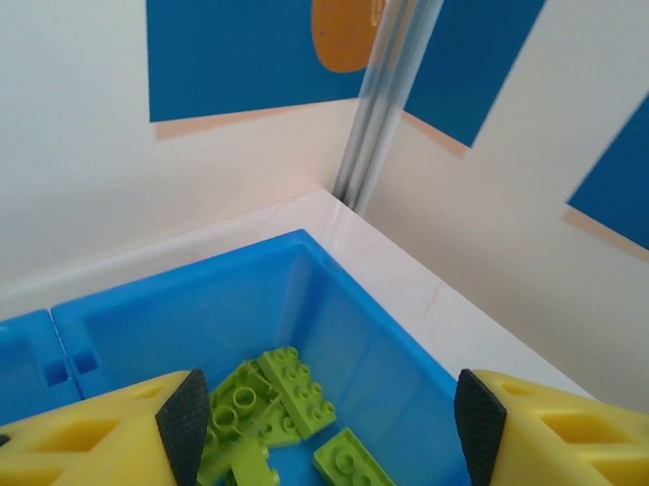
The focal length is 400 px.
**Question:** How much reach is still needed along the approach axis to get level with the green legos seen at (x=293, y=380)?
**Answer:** 14.3 cm.

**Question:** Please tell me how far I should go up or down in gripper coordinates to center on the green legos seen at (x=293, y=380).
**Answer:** 13.9 cm down.

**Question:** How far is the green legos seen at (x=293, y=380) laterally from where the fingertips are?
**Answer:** 2.5 cm to the left.

